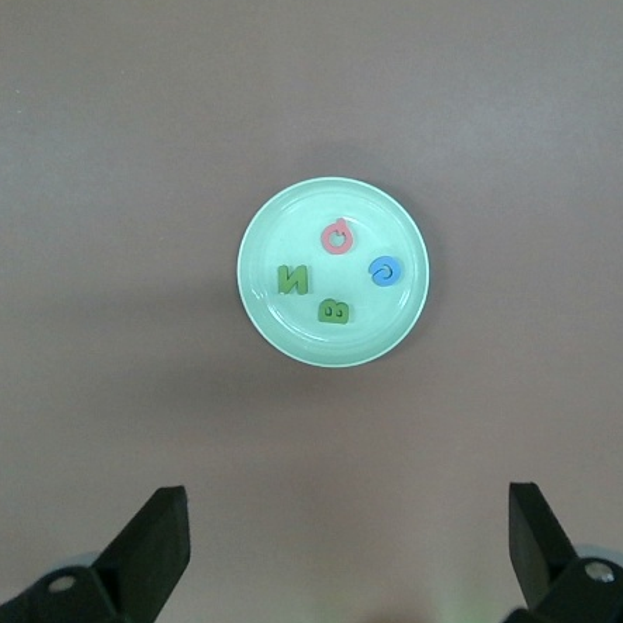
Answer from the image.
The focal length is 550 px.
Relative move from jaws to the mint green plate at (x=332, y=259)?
left: 0.040 m, up: 0.050 m, forward: 0.425 m
